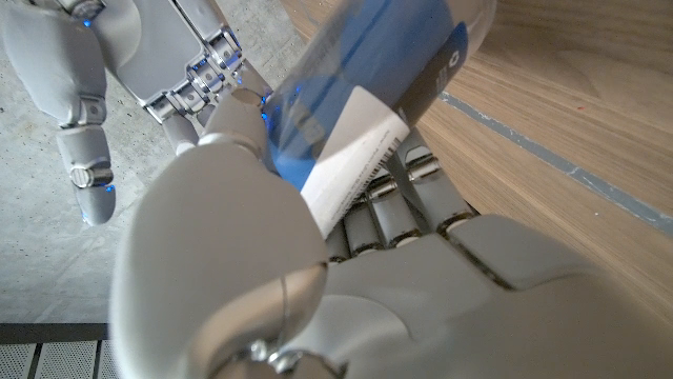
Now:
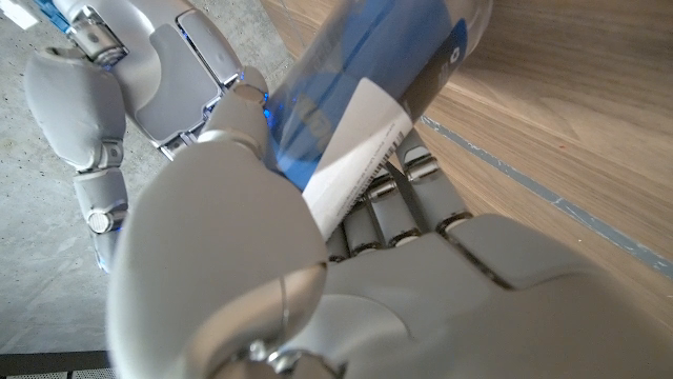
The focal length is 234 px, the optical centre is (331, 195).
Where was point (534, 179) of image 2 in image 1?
[549, 148]
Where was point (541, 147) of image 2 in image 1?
[556, 111]
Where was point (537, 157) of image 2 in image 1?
[553, 122]
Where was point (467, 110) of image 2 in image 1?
[477, 74]
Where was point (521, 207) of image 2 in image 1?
[533, 181]
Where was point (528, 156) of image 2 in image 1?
[542, 122]
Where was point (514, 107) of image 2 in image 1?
[529, 66]
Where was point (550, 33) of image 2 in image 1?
out of view
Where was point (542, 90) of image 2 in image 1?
[559, 42]
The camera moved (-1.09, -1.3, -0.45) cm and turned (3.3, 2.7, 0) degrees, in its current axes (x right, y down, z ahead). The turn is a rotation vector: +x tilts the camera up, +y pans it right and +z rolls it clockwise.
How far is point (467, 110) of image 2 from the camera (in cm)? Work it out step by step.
Match in image 1: (477, 74)
Lens distortion: small, but non-square pixels can throw off triangulation
Estimated depth ≈ 24.9 cm
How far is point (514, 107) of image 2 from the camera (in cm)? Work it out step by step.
Match in image 1: (529, 66)
Lens distortion: small, but non-square pixels can throw off triangulation
Estimated depth ≈ 19.9 cm
